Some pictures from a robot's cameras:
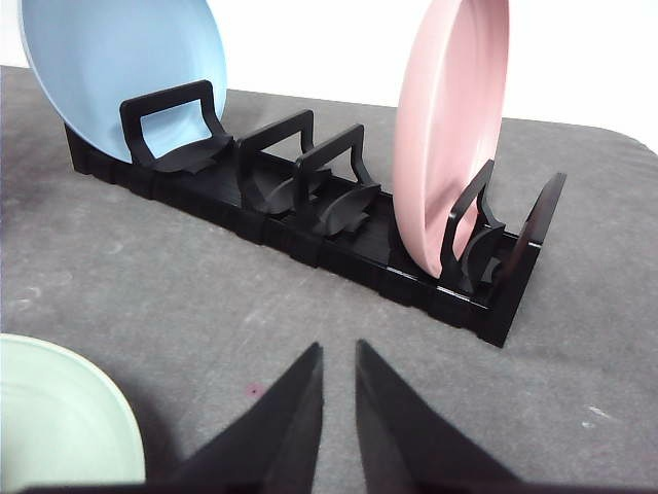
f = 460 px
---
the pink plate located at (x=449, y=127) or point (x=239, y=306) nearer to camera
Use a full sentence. Looking at the pink plate located at (x=449, y=127) and point (x=239, y=306), the camera sits closer to point (x=239, y=306).
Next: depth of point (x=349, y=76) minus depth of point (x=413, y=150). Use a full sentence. The offset in depth of point (x=349, y=76) relative to point (x=413, y=150) is 44.7 centimeters.
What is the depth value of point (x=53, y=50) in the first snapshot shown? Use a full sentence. From where the picture was taken, point (x=53, y=50) in the first snapshot shown is about 35.7 centimeters away.
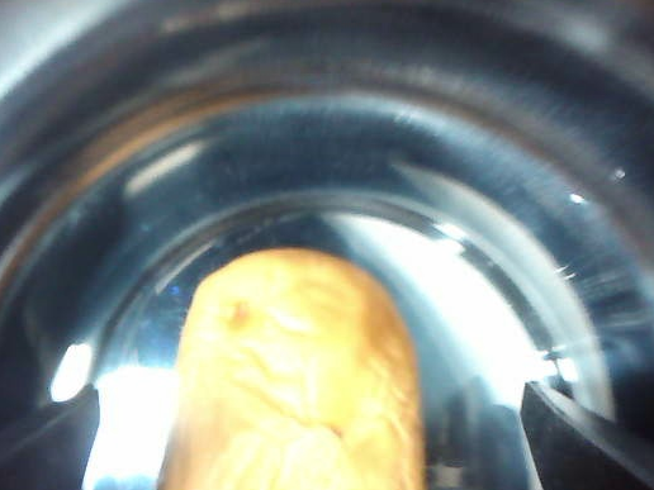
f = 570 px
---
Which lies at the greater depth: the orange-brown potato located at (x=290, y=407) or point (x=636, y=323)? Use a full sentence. Of the orange-brown potato located at (x=290, y=407) and point (x=636, y=323), the camera is farther from point (x=636, y=323).
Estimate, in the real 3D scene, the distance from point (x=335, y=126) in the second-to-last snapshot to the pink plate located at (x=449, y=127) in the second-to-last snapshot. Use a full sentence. The distance from point (x=335, y=126) in the second-to-last snapshot to the pink plate located at (x=449, y=127) in the second-to-last snapshot is 26.6 centimeters.
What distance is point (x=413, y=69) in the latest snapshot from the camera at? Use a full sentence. The distance from the camera to point (x=413, y=69) in the latest snapshot is 13.0 centimeters.
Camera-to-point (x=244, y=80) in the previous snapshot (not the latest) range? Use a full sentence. Point (x=244, y=80) in the previous snapshot (not the latest) appears at a camera distance of 68.9 centimeters.
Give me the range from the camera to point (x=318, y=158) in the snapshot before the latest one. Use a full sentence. The distance between the camera and point (x=318, y=158) in the snapshot before the latest one comes out to 34.4 centimeters.
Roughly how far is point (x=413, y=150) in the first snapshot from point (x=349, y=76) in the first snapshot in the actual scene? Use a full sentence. The segment joining point (x=413, y=150) in the first snapshot and point (x=349, y=76) in the first snapshot has a length of 49.0 centimeters.
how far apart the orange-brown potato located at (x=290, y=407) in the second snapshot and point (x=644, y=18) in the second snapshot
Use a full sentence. Going straight from the orange-brown potato located at (x=290, y=407) in the second snapshot to point (x=644, y=18) in the second snapshot covers 9.1 centimeters.
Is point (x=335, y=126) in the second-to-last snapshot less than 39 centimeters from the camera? no
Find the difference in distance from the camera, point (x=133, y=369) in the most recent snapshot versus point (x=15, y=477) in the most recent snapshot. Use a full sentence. Taking point (x=15, y=477) in the most recent snapshot as the reference, point (x=133, y=369) in the most recent snapshot is farther away by 6.4 centimeters.
